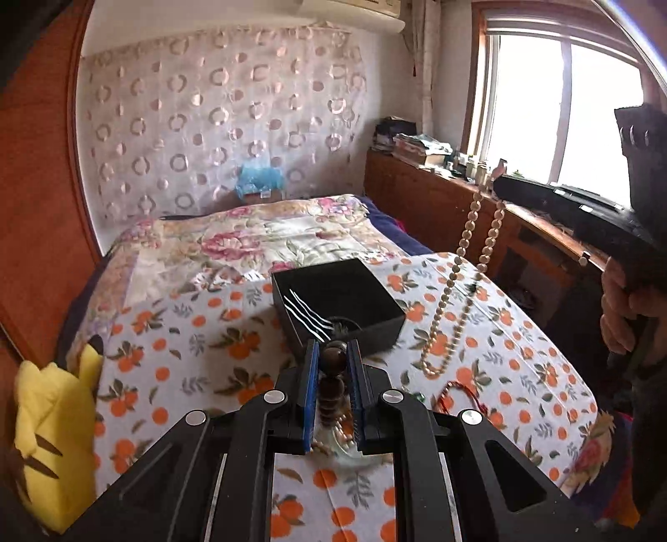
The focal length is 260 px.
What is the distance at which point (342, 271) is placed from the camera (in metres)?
0.37

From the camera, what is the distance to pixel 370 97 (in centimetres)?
179.3

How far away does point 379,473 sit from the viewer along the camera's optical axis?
19.0cm

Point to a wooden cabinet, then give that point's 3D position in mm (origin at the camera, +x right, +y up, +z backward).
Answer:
(437, 204), at (707, 532, -1571)

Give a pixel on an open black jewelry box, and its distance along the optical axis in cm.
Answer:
(337, 302), 36.8 cm

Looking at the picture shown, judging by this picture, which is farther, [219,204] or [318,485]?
[219,204]

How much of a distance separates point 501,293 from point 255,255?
860mm

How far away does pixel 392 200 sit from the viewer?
1999 millimetres

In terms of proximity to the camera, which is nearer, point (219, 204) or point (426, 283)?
point (426, 283)

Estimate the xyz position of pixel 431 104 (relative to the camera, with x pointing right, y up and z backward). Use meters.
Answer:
(0.829, 1.514, -1.659)

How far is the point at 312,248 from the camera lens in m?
1.06

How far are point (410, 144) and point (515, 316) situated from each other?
1.66m

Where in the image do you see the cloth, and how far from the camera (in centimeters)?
[175, 334], 29.6 centimeters

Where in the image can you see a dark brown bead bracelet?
[332, 386]

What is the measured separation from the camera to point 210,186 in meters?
1.75

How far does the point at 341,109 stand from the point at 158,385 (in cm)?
221.0

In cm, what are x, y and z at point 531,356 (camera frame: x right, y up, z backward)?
(31.5, -11.6, -30.6)

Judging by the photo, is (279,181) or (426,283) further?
(279,181)

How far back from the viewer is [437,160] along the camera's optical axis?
64.03 inches

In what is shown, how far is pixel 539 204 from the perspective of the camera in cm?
12.1

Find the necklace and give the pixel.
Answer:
(454, 275)

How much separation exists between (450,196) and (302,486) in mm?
1673

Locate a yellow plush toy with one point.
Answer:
[50, 438]
